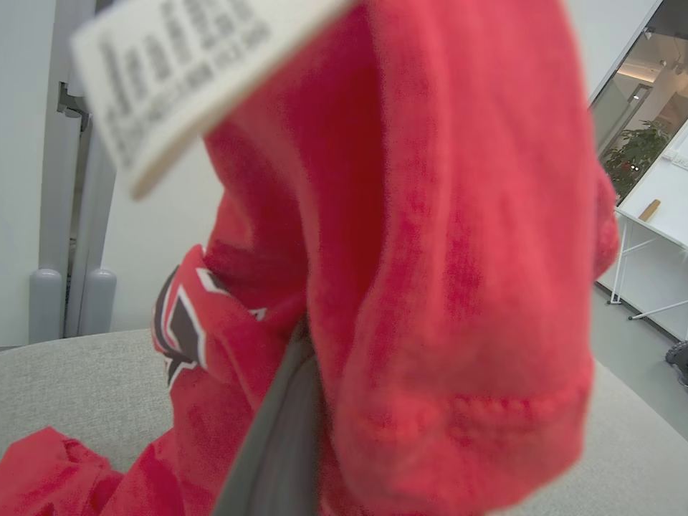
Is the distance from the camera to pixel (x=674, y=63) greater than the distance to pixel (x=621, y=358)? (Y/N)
Y
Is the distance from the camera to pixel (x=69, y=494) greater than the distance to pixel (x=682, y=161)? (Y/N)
N
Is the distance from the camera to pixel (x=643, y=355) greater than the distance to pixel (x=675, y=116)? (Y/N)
N
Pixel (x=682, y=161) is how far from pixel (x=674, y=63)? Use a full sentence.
Pixel (x=674, y=63) and pixel (x=682, y=161) sit about 115 cm from each other.
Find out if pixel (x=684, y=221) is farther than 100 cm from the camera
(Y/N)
Y
